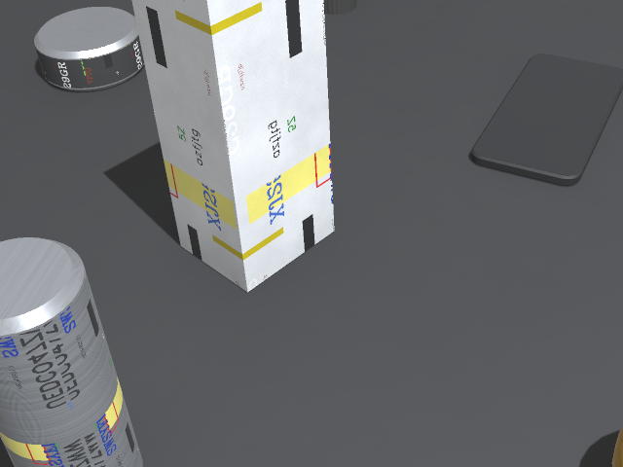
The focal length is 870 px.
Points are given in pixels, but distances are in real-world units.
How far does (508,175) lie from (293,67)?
0.644ft

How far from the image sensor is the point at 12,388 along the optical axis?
325 millimetres

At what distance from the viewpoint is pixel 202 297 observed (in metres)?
0.50

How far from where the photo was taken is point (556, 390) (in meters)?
0.44

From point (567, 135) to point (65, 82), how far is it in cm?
38.2

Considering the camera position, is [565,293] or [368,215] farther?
[368,215]

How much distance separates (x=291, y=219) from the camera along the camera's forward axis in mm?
502

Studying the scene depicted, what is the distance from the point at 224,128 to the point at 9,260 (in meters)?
0.14

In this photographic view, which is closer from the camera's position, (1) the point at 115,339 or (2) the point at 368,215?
(1) the point at 115,339

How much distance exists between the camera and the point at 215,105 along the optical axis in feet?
1.39

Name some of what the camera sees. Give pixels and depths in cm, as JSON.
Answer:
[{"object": "phone", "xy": [550, 120], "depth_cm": 60.8}, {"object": "can", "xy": [90, 49], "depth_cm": 66.7}]

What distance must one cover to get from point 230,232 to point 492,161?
0.20m

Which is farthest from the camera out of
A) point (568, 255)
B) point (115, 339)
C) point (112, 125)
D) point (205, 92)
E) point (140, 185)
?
point (112, 125)

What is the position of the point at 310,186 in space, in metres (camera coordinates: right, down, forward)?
(-0.001, -0.027, 0.501)

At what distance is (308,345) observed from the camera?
469 millimetres

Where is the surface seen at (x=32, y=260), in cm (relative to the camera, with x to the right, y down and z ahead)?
(-10.6, 1.0, 33.0)

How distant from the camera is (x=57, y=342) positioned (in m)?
0.32

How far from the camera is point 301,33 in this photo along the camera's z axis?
1.441 ft
